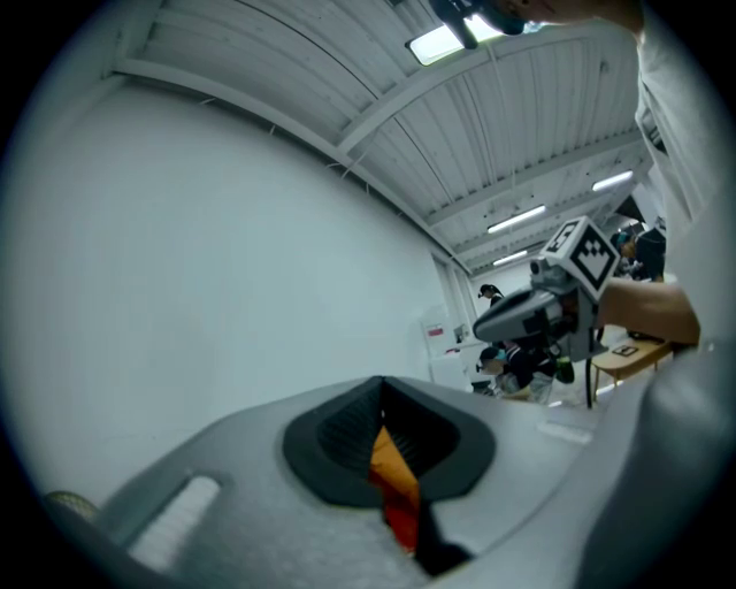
In the real scene, the spot at column 363, row 250 and the spot at column 389, row 216 are separated by 1.14 m, point to point.
Of the spot at column 398, row 327 and the spot at column 389, row 216, the more remote from the camera is the spot at column 389, row 216.
Measured from the camera, the spot at column 484, row 253 sits behind the spot at column 331, row 362 by 3.89 m.
The camera sees the spot at column 358, row 335 at a depth of 1.26 m.
The spot at column 405, row 132 appears at a camera distance of 1.60 m.
Between the spot at column 331, row 362 and the spot at column 405, row 132, the distance is 2.47 m.
